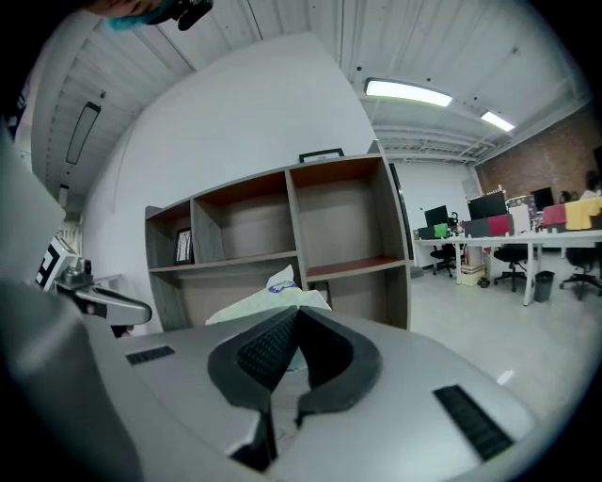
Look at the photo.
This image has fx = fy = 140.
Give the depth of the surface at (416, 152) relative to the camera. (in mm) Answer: 2567 millimetres
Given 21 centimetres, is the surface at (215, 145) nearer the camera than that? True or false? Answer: false
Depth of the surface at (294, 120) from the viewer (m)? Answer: 0.470 metres
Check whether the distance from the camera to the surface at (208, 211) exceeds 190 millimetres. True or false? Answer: true
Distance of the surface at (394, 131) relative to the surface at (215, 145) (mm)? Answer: 2905 millimetres
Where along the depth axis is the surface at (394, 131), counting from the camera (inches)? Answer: 75.3 inches
